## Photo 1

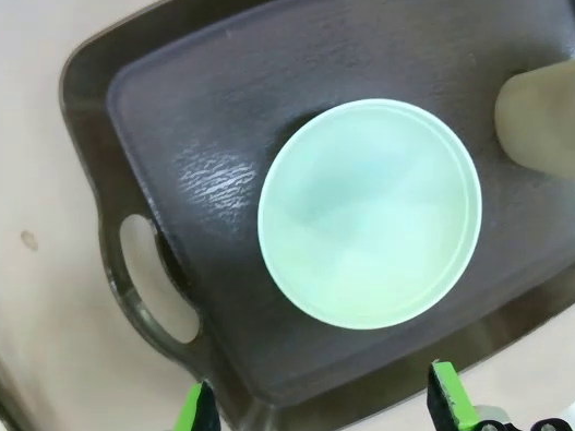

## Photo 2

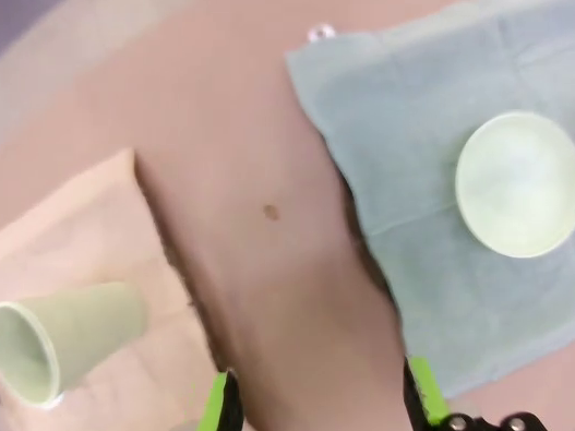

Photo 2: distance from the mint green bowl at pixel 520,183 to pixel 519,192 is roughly 0.007 metres
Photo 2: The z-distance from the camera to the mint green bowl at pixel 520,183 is 0.284 metres.
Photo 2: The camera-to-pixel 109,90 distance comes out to 0.356 metres.
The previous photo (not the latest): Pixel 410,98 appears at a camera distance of 0.239 metres.
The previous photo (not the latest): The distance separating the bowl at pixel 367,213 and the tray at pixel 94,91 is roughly 0.167 metres.
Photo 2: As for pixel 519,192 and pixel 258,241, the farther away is pixel 258,241.
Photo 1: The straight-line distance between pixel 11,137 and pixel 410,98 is 0.248 metres.
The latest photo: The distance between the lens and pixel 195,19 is 0.349 metres.
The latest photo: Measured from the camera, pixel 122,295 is 0.336 metres away.
